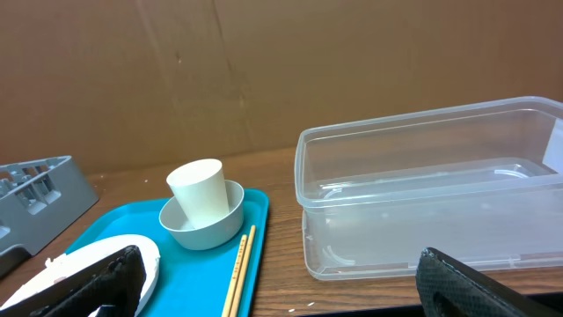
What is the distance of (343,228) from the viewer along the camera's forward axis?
311 millimetres

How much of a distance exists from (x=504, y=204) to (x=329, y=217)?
0.582ft

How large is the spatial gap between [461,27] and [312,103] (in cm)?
29.6

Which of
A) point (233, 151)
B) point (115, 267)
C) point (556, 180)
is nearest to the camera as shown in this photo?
point (115, 267)

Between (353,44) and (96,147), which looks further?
(96,147)

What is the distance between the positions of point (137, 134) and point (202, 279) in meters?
0.468

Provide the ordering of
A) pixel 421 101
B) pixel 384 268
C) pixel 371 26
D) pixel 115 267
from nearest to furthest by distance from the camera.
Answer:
pixel 115 267
pixel 384 268
pixel 371 26
pixel 421 101

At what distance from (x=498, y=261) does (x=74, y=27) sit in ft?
2.602

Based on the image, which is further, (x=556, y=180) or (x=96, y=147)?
(x=96, y=147)

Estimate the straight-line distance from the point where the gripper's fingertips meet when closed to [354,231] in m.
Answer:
0.239

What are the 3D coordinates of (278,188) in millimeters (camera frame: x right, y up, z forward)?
(-1, -54, 490)

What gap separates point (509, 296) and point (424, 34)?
1.847ft

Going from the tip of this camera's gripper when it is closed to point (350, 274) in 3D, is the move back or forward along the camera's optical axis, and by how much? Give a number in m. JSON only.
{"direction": "forward", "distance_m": 0.202}

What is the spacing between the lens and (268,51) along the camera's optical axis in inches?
22.01

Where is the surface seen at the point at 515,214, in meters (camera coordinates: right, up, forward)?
(0.250, -0.060, 0.299)

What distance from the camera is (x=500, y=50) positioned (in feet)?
1.688

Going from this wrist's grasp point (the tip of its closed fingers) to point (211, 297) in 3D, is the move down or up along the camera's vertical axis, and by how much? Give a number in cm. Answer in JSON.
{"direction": "down", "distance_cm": 11.8}

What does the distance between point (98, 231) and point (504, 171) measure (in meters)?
0.629

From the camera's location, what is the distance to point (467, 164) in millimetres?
422

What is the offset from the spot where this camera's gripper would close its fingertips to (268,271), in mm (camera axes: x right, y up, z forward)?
(-12, -97, 233)

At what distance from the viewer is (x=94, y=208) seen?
22.13 inches

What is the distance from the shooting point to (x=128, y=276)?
86 mm

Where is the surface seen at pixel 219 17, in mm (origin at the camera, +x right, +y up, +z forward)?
(-113, 267, 541)

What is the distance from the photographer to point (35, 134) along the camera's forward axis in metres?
0.712

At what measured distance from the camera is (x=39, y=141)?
2.364 ft

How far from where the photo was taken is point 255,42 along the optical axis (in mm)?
554

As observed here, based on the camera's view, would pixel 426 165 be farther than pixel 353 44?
No
